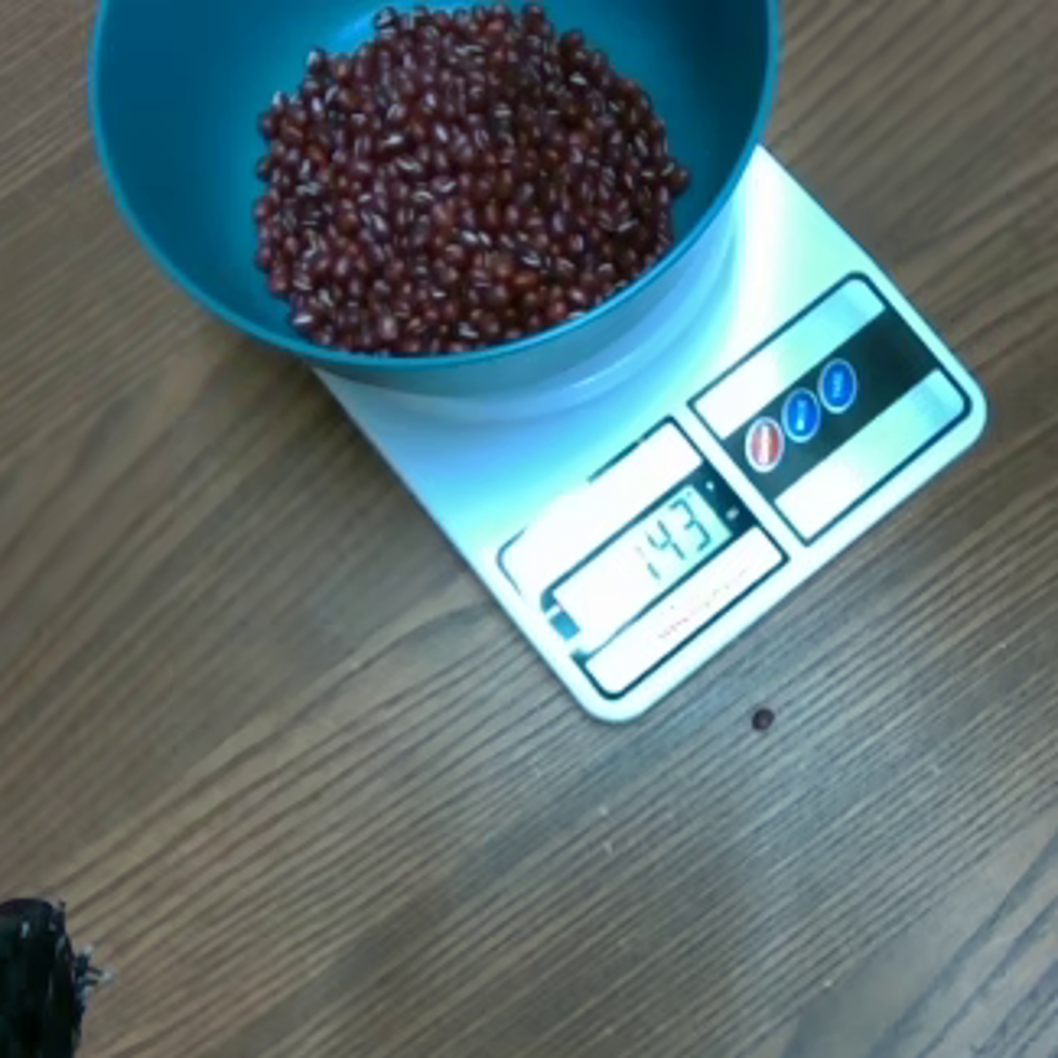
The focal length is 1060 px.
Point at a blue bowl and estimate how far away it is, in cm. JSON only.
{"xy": [193, 60], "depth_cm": 28.1}
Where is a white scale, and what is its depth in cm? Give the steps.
Pixel: (642, 489)
Endpoints: (465, 555), (854, 244)
Apparent span = sqrt((854 - 465)^2 + (555 - 244)^2) = 498 px
Real span ≈ 15.0 cm
Distance from the camera = focal length * real span / apparent span = 1060 * 15.0 / 498 = 31.9 cm
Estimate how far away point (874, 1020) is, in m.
0.295
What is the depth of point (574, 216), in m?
0.292
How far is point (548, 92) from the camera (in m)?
0.308
